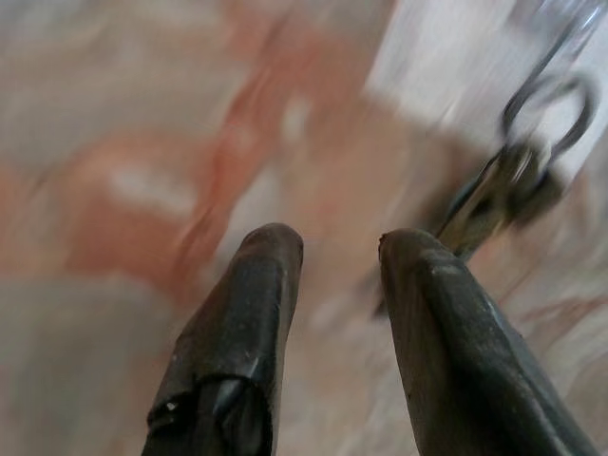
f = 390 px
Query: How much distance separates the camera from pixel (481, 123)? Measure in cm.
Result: 13.6 centimetres
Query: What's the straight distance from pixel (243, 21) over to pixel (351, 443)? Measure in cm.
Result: 19.0 centimetres
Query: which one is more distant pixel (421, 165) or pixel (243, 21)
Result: pixel (421, 165)
